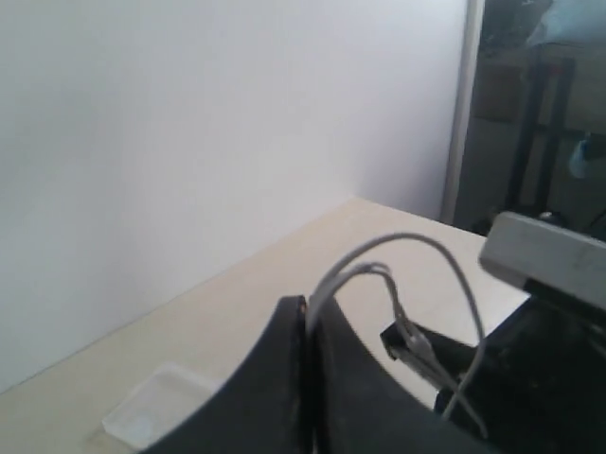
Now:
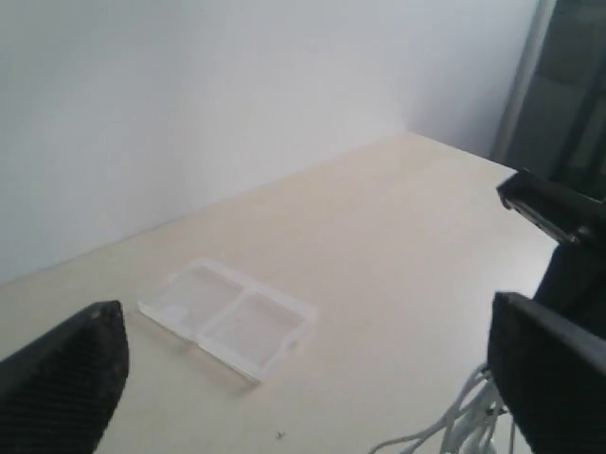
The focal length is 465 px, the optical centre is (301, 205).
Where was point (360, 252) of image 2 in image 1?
hidden
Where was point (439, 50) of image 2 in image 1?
[378, 121]
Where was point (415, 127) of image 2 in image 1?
[365, 191]
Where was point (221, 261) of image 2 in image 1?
[185, 362]
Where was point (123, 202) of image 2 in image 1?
[80, 313]
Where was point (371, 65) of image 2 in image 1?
[316, 144]
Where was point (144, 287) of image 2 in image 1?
[107, 403]
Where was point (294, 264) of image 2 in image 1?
hidden
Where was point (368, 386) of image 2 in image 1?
out of view
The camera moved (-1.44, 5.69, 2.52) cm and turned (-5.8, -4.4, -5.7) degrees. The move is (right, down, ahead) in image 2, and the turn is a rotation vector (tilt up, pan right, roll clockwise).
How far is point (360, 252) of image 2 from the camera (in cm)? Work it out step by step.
Match in image 1: hidden, so can't triangulate
Depth by eye ≈ 67.3 cm
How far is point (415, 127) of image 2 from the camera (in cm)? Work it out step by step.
Match in image 1: (365, 191)
Lens distortion: small
Without the rotation = (365, 191) rotated by (5.8, 4.4, 5.7) degrees = (406, 152)
Parallax in y = 152 - 127 = 25 px
Pixels from centre = 152 - 205 = -53 px
Depth = (focal length * move down - pixels from centre * move ahead) / parallax = (465 * 5.69 - (-53) * 2.52) / 25 = (2645.85 - (-133.56)) / 25 = 2779.41 / 25 = 111.2 cm
